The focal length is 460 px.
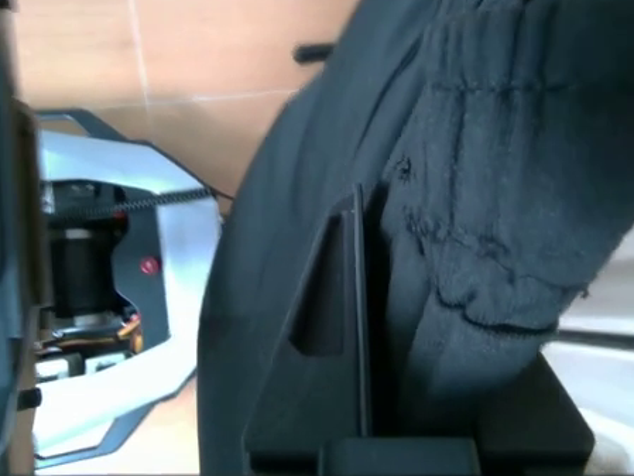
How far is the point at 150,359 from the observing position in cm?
82.2

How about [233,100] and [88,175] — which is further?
[233,100]

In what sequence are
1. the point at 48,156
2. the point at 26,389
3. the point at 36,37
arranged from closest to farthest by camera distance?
the point at 26,389, the point at 48,156, the point at 36,37

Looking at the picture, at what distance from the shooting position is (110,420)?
0.814 m

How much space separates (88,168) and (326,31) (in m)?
0.740

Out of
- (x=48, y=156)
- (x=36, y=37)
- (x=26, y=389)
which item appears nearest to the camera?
(x=26, y=389)

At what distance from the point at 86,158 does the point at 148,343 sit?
1.138 feet

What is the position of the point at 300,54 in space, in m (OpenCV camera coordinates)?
(-0.042, -0.491, 1.218)

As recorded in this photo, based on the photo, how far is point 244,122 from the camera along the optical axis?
117.6 cm

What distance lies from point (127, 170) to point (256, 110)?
17.18 inches

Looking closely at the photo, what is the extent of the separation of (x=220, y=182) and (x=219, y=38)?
37.8cm

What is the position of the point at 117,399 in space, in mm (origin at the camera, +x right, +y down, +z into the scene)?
(-341, 278, 814)

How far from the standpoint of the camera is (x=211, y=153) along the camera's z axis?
1.152 metres

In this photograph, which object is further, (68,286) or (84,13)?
(84,13)

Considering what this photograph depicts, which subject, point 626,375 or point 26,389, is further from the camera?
point 626,375

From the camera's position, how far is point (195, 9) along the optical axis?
1176 millimetres

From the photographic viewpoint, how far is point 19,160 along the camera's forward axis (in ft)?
0.889

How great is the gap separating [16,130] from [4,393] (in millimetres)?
143

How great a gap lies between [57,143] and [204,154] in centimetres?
36.6

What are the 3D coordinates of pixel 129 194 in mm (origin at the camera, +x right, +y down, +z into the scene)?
(-340, -80, 860)

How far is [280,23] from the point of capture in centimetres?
122.3

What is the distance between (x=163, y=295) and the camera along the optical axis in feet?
2.770

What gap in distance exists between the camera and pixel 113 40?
112.7 centimetres
